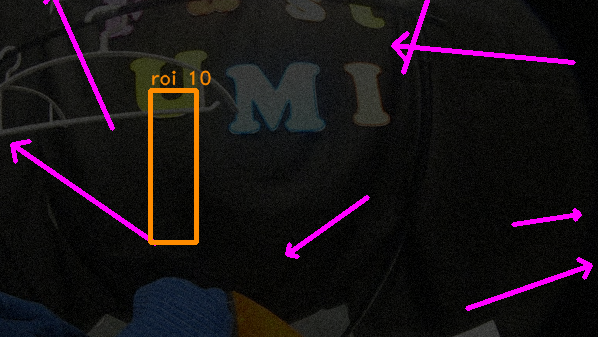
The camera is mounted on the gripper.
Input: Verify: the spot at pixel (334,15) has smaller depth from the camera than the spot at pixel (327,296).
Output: Yes
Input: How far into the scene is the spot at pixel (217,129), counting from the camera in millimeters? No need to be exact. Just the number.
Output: 759
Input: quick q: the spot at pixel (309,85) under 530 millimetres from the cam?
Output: No
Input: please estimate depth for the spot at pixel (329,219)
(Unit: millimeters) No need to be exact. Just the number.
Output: 865
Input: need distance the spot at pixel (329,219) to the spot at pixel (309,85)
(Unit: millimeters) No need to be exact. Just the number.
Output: 538
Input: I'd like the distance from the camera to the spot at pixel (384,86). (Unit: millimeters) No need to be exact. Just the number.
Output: 917
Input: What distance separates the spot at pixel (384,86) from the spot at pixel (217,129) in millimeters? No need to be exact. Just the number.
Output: 681
